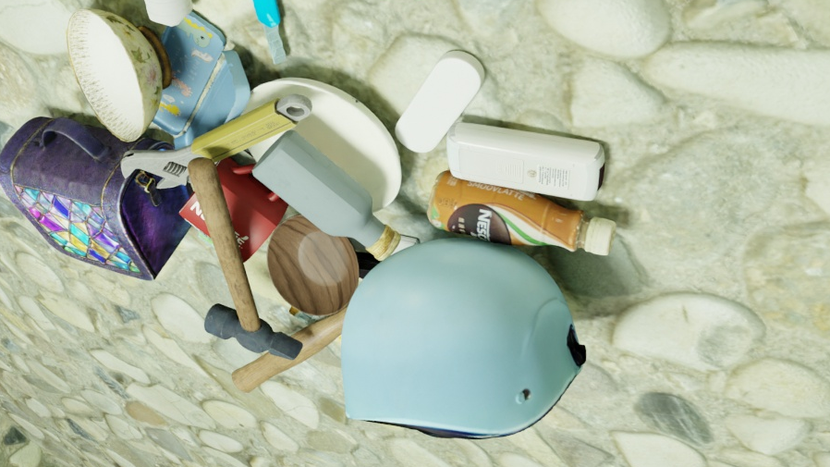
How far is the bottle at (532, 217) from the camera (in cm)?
78.9
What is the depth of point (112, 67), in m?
0.860
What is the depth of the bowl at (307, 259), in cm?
97.1
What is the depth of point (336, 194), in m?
0.838
